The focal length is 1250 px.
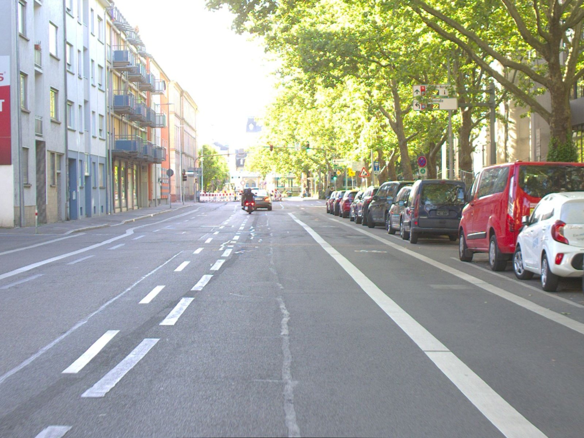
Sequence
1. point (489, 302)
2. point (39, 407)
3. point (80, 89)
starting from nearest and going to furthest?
1. point (39, 407)
2. point (489, 302)
3. point (80, 89)

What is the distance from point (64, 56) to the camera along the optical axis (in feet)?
180

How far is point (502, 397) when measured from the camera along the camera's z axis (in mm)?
8923

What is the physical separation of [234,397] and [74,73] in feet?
166

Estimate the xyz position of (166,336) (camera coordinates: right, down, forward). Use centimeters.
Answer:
(-123, 114, 1219)

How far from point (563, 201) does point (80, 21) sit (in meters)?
44.6

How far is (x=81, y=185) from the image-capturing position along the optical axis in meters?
58.5

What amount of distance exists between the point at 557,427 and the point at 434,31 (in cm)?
3780

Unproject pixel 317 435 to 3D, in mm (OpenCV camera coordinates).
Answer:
(156, 1294, 7517)

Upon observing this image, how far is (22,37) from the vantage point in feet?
151

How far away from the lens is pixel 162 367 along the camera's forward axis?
10188 mm

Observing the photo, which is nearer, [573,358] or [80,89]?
[573,358]

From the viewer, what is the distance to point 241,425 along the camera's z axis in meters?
7.87

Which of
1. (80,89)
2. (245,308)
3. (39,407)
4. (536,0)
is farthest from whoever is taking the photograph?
(80,89)

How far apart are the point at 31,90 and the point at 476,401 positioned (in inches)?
1572

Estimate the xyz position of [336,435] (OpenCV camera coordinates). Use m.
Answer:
(0.27, 1.30, 7.55)

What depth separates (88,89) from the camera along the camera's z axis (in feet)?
204

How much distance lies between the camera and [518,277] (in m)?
19.9

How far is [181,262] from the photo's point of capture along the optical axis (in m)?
22.1

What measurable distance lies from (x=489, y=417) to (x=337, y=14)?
5037 cm

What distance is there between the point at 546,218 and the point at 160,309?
776cm

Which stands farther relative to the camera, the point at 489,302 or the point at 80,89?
the point at 80,89
